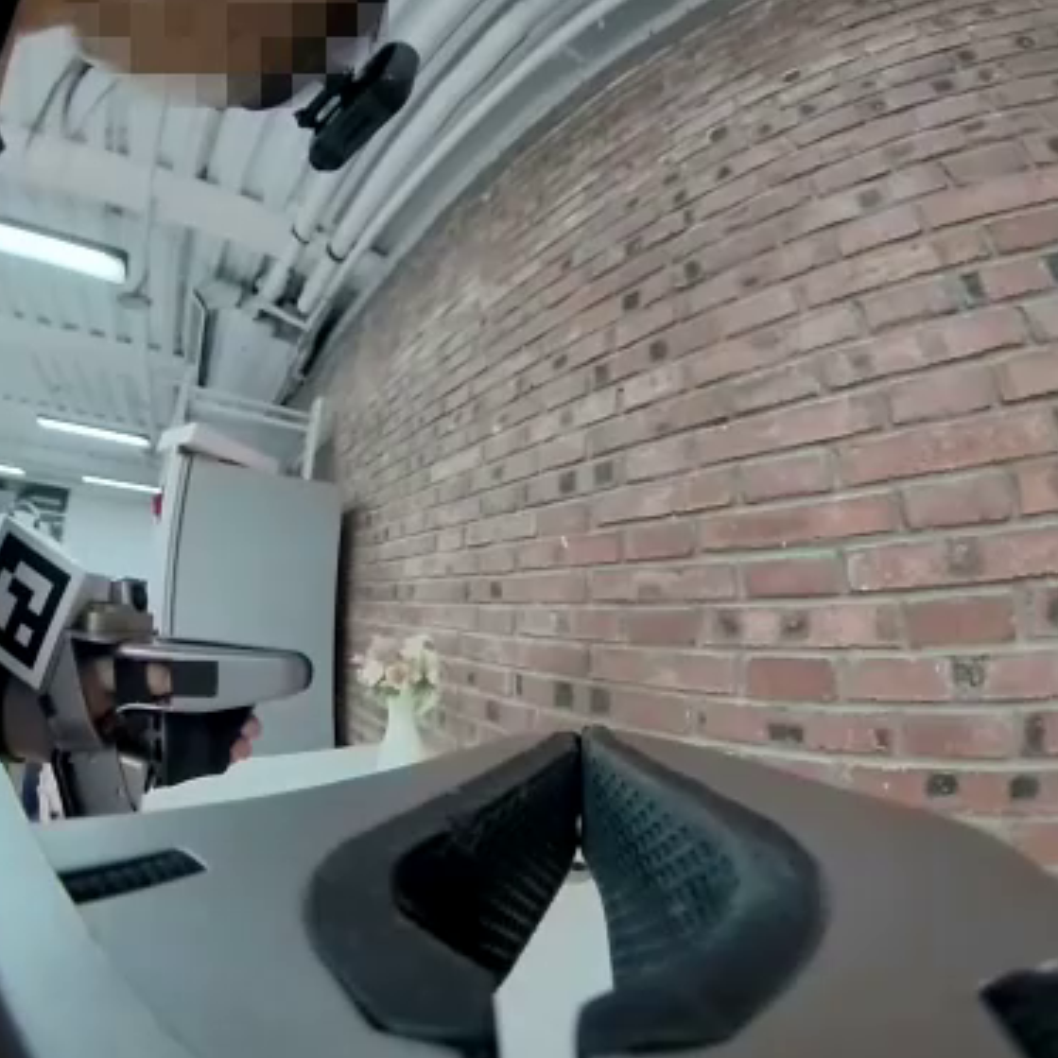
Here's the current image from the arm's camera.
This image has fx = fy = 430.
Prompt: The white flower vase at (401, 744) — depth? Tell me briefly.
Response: It's about 73.3 cm away.

